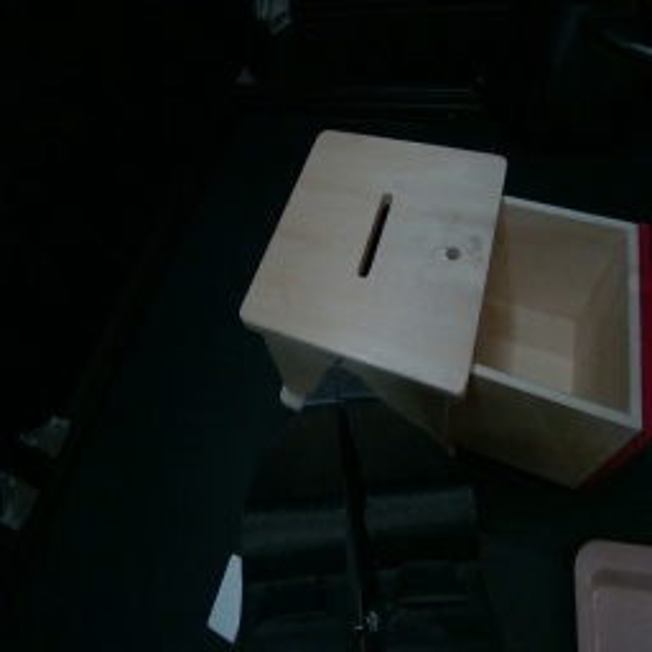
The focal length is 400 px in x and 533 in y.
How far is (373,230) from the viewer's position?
0.279m

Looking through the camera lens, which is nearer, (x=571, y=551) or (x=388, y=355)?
(x=388, y=355)

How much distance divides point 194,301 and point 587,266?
369 mm

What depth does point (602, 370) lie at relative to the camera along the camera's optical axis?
0.840 ft

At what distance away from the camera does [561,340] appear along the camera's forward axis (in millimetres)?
322

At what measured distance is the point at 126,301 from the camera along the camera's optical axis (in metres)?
0.437

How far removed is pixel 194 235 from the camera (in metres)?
0.487

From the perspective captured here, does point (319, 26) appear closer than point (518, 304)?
No

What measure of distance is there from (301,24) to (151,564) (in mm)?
617

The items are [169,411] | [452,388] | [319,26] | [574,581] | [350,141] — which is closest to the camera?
[452,388]

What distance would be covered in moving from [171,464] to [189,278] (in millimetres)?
167

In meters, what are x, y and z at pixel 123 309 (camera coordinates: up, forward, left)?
(0.016, 0.433, 0.222)

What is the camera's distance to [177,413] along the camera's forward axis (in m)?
0.387

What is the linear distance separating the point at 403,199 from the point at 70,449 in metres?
0.352

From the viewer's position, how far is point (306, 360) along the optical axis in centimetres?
28.5

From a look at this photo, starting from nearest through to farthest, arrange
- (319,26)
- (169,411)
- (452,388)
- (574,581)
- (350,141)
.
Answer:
(452,388) < (574,581) < (350,141) < (169,411) < (319,26)

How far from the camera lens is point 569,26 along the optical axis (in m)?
0.367

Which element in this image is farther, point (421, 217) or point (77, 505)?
point (77, 505)

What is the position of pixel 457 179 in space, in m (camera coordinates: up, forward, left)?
(0.078, 0.278, -0.091)

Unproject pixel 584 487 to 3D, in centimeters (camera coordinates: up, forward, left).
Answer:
(-8.3, 27.4, -17.8)

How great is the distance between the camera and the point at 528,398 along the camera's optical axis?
0.738 feet

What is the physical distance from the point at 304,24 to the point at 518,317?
0.516 m

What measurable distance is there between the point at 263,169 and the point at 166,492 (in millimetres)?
315
